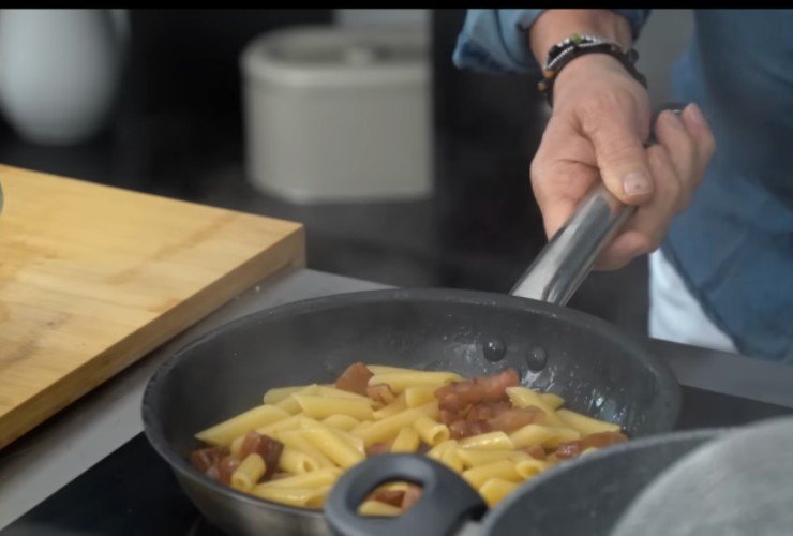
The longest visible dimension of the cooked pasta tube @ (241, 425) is 4 cm.
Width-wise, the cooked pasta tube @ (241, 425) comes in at 1 cm.
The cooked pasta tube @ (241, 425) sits 93 cm from the camera.
